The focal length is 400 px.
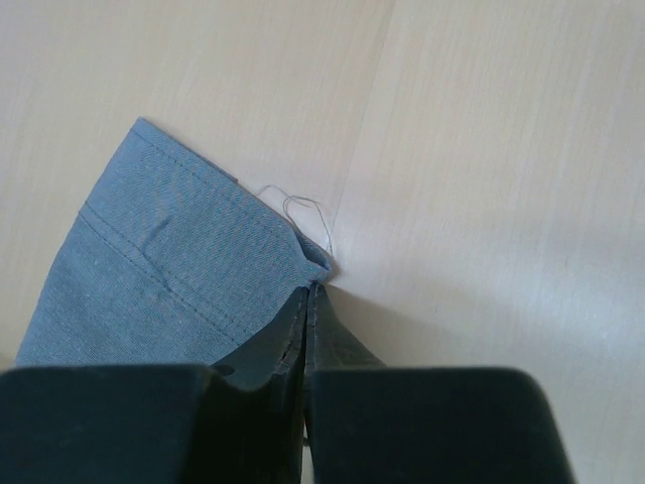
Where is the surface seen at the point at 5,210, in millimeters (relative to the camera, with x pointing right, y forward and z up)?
(-144, 178, 16)

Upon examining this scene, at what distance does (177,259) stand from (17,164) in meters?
0.092

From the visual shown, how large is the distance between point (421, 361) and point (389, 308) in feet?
0.071

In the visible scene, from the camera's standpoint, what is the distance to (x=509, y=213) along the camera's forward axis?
0.138m

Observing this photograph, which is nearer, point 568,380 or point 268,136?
point 568,380

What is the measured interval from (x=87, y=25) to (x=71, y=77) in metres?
0.024

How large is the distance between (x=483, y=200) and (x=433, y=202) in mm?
17

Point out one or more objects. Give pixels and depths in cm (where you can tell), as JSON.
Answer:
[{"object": "loose pale thread", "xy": [290, 198]}, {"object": "cuff", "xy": [171, 262], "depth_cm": 15.9}]

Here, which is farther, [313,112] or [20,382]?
[313,112]

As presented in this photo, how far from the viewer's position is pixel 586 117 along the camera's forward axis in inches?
5.31

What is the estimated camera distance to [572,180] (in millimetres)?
134

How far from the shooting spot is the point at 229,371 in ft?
0.239

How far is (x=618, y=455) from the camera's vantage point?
0.127m

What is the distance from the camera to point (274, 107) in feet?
0.513

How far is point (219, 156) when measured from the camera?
16.0 centimetres

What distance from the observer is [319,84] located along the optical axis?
15.3 cm

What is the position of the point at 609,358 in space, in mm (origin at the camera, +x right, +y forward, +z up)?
(93, 129, -37)
